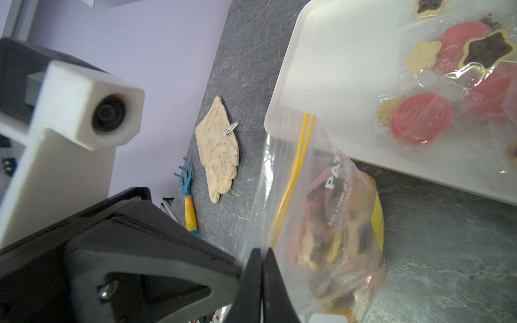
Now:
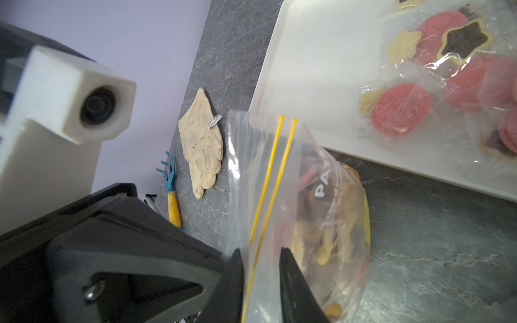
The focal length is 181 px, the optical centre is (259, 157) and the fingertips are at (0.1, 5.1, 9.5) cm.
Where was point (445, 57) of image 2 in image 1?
[467, 66]
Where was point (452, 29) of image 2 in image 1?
[474, 39]
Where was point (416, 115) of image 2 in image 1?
[437, 125]
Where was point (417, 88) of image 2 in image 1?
[438, 98]
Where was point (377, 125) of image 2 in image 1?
[397, 134]
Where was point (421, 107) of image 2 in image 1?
[442, 116]
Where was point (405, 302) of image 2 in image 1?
[428, 315]
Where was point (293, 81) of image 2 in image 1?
[309, 90]
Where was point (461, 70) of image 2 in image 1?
[484, 80]
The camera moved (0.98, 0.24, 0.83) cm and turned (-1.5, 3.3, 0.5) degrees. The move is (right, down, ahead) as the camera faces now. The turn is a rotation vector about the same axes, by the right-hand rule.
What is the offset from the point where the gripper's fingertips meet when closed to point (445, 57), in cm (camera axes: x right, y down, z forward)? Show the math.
Same point in image 1: (467, 66)
Lens distortion: small
Corrected for the turn = (467, 66) rotated by (1.5, -3.3, -0.5) degrees = (446, 64)
Parallax in y = 64 - 57 = 7 px, too small to triangulate
Estimated depth: about 16.7 cm
Right of the camera: about 17.3 cm
Down from the camera: about -8.6 cm
From the fingertips = (right, down, depth) - fingertips = (17.3, -8.6, 16.7) - (0.1, 5.1, 9.5) = (17.2, -13.7, 7.2) cm
Would closing now pinch that exact spot? no
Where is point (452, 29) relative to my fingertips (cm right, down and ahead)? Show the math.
Same point in image 1: (474, 39)
Lens distortion: small
Corrected for the turn = (474, 39) rotated by (1.5, -3.3, -0.5) degrees = (453, 38)
Parallax in y = 38 - 29 = 9 px, too small to triangulate
Estimated depth: about 16.2 cm
Right of the camera: about 17.4 cm
Down from the camera: about -10.7 cm
From the fingertips = (right, down, depth) - fingertips = (17.4, -10.7, 16.2) - (0.1, 5.1, 9.5) = (17.3, -15.8, 6.7) cm
Would closing now pinch that exact spot? no
